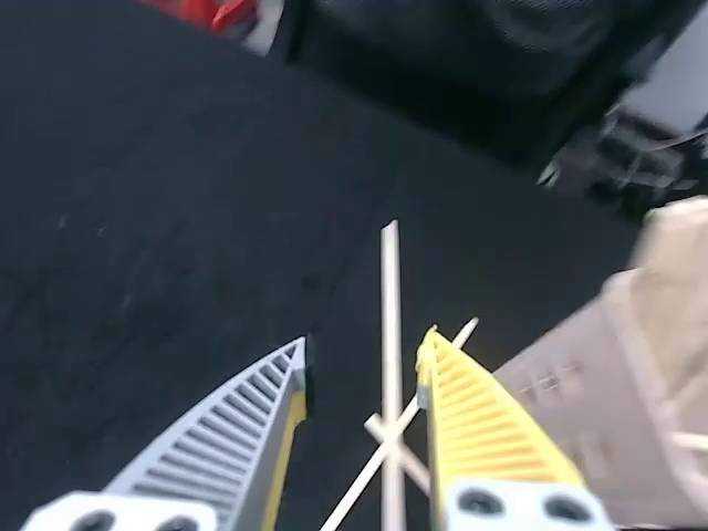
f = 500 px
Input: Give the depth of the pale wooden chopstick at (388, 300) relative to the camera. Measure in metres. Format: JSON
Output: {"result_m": 0.316}
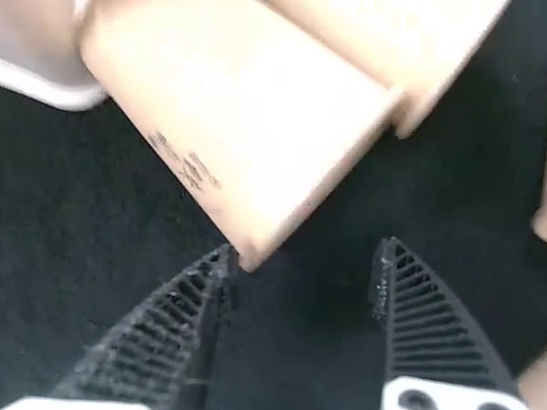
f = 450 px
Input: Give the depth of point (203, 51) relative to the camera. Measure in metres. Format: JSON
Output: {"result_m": 0.139}
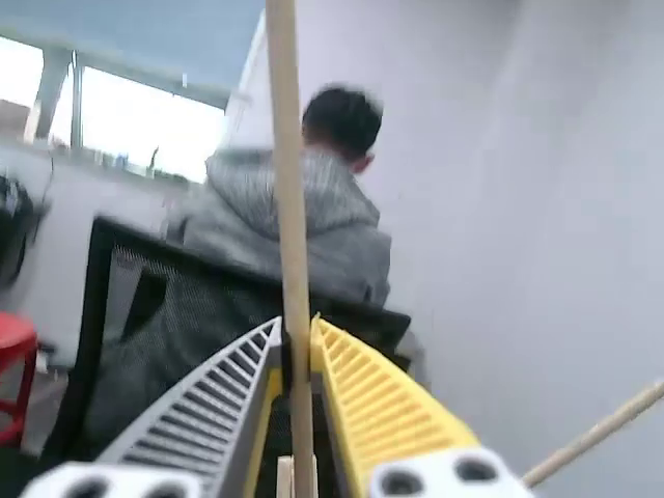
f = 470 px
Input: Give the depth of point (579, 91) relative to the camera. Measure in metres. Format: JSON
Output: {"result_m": 1.576}
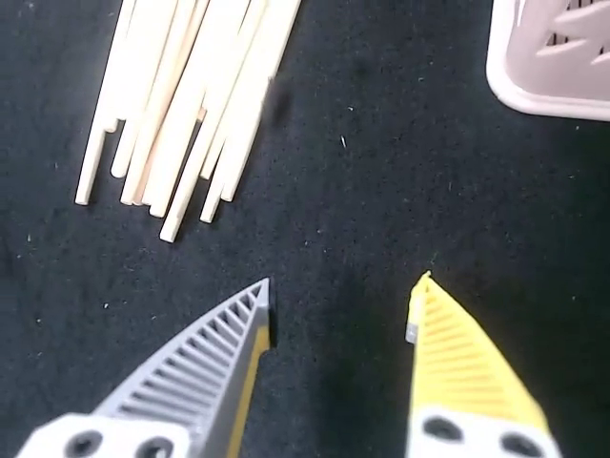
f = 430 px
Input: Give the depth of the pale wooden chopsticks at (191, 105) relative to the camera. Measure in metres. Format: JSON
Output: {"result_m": 0.184}
